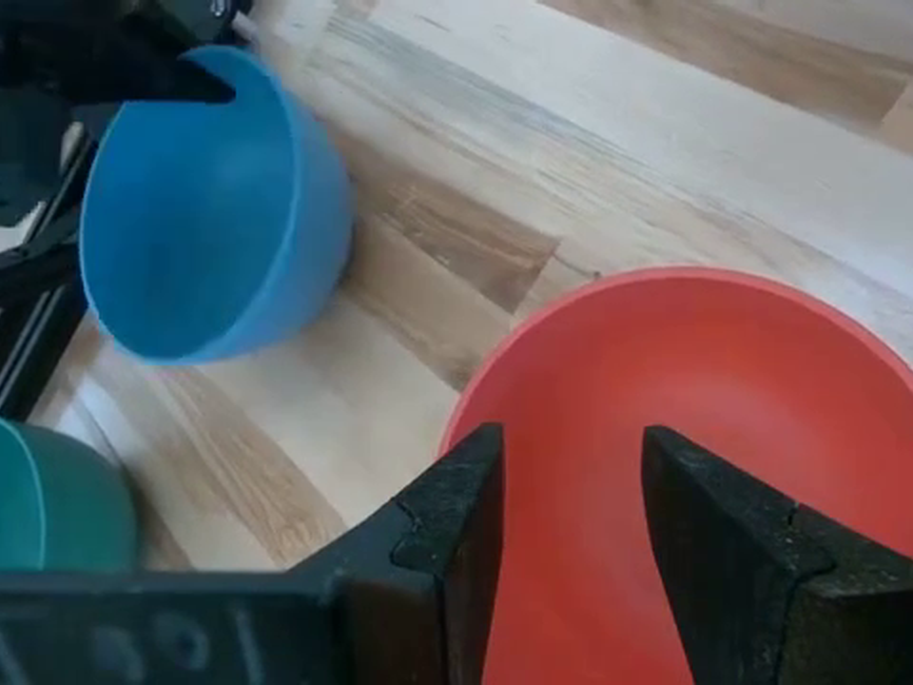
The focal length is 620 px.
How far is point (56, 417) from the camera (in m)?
0.437
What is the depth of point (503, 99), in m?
0.304
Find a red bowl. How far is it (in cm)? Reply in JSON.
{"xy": [697, 351], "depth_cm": 20.9}
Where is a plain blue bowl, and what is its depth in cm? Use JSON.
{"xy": [215, 202], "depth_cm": 33.6}
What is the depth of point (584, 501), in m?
0.230
